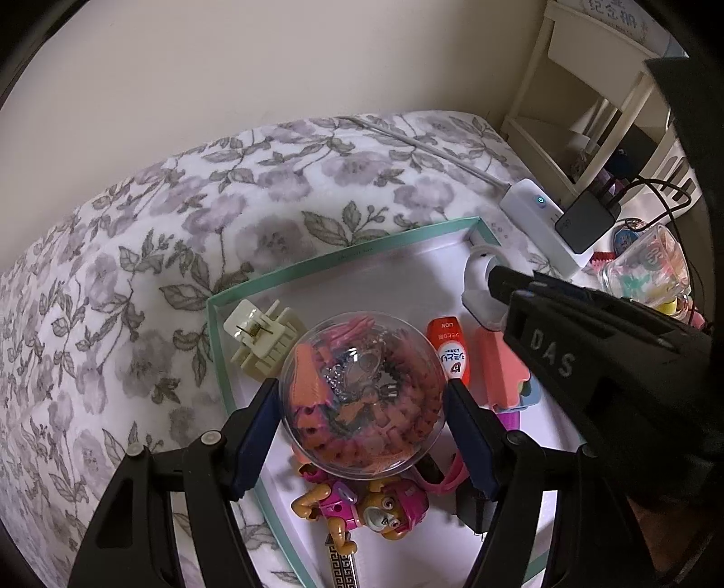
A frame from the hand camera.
The distance from the camera to the surface at x=511, y=234 comes out to 250 mm.
Along the camera's viewing axis, the surface at x=332, y=418 is 104 mm out.
Depth-wise, the surface at x=306, y=258 exceeds the surface at x=388, y=342 by 107 mm.
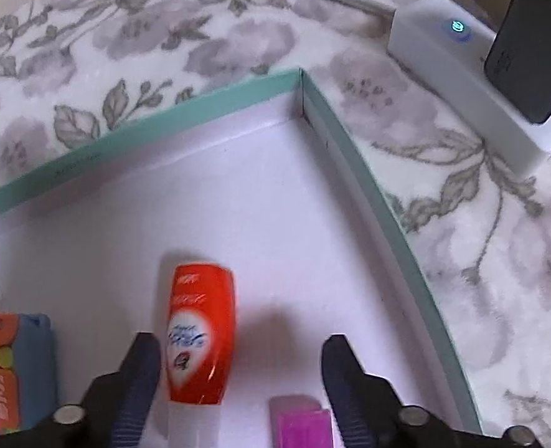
The distance from the camera to the surface at x=343, y=273 comes out to 156 mm.
Along the camera's viewing axis, the surface at x=342, y=226 is 165 mm out.
